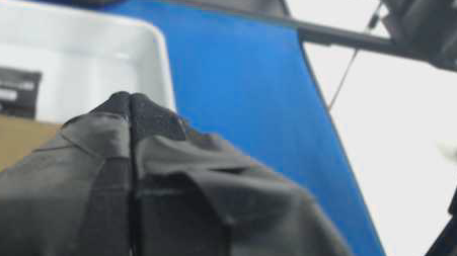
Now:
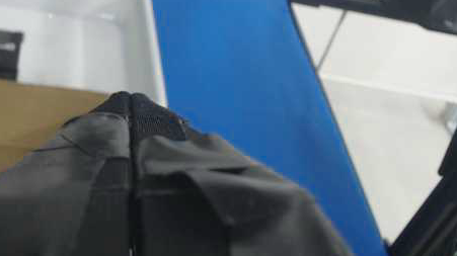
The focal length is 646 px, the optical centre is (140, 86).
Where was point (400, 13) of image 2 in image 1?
[411, 53]
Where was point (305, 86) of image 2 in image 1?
[317, 125]
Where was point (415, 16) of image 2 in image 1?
[426, 55]
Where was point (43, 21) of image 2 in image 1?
[60, 61]
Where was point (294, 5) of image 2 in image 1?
[305, 45]
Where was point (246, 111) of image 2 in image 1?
[259, 150]
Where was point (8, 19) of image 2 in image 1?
[27, 59]
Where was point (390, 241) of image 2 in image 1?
out of view
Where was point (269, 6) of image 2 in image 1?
[280, 46]
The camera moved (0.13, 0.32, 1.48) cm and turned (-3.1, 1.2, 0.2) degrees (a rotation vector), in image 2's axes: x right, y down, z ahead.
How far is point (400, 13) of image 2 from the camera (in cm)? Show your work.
Match in image 1: (411, 53)
Lens distortion: small
Corrected for the turn = (411, 53) rotated by (3.1, -1.2, -0.2) degrees = (396, 17)
Parallax in x = 396 - 400 = -4 px, too small to triangulate
Estimated depth ~ 82.9 cm
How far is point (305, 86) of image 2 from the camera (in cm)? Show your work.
Match in image 1: (317, 125)
Lens distortion: small
Corrected for the turn = (317, 125) rotated by (3.1, -1.2, -0.2) degrees = (302, 89)
Parallax in x = 302 - 305 = -3 px, too small to triangulate
Estimated depth ~ 66.1 cm
